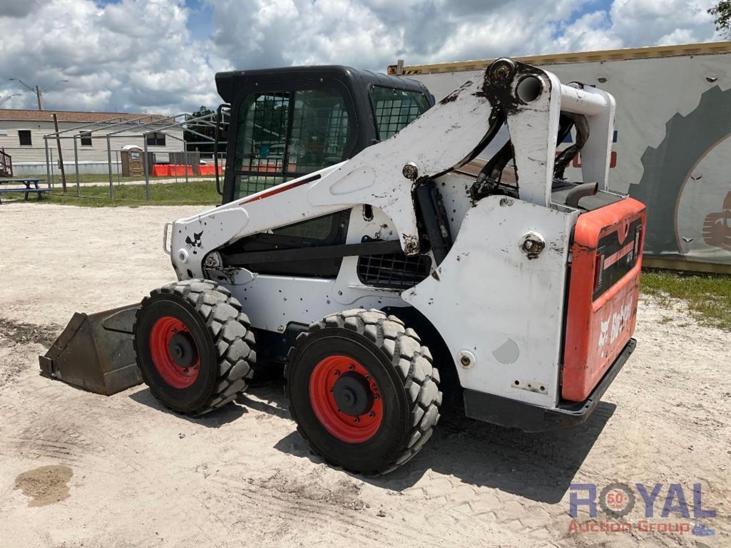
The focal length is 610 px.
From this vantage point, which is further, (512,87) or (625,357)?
(625,357)

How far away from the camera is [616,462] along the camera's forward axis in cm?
376

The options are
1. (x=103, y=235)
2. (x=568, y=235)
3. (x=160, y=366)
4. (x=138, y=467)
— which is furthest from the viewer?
(x=103, y=235)

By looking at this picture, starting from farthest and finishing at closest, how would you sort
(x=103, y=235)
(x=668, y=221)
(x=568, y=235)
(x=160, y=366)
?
(x=103, y=235)
(x=668, y=221)
(x=160, y=366)
(x=568, y=235)

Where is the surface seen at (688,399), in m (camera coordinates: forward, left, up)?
(4.73, -2.50, -0.97)

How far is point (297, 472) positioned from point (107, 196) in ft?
69.8

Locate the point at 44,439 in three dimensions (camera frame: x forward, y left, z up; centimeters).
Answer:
(403, 212, -109)

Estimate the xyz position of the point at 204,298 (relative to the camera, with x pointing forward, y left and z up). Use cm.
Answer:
(415, 109, -17)

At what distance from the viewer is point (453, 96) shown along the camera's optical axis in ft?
10.7

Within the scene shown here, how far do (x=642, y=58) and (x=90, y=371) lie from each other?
845cm

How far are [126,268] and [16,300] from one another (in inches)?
84.2

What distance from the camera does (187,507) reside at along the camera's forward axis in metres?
3.26

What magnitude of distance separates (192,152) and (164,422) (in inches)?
1256

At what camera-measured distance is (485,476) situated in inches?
141

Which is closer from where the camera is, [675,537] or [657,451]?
[675,537]

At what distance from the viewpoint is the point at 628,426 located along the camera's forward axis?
4250mm

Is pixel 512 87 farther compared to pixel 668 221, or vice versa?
pixel 668 221

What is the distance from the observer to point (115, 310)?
4.90m

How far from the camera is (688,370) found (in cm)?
534

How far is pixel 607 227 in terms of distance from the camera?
10.6 feet

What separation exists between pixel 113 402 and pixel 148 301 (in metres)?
0.86

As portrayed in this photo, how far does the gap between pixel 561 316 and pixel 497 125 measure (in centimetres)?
104

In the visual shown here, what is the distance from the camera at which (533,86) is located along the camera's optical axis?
298cm
